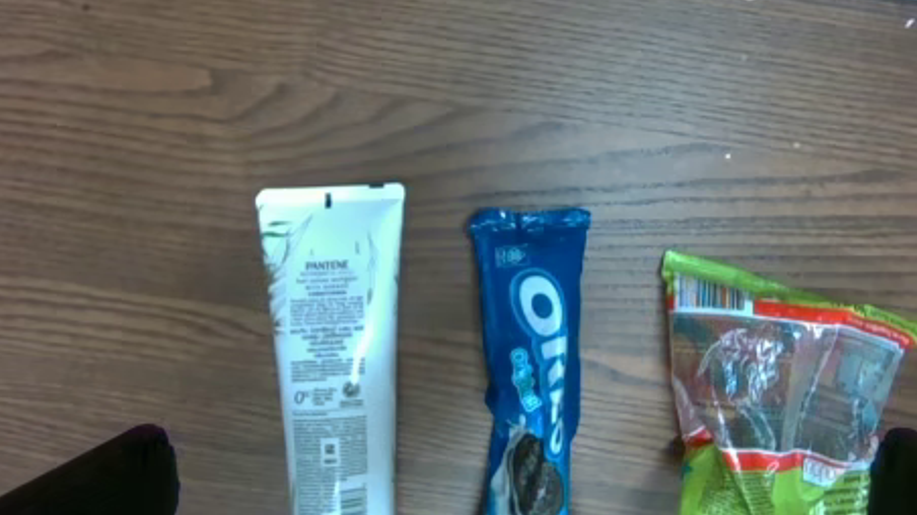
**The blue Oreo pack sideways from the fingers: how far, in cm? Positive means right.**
1

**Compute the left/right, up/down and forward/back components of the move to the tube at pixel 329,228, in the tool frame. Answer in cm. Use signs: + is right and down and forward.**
-9, 7, 24

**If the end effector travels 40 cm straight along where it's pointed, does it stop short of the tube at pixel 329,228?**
No

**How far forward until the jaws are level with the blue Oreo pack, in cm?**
22

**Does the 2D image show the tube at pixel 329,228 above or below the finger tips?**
Above

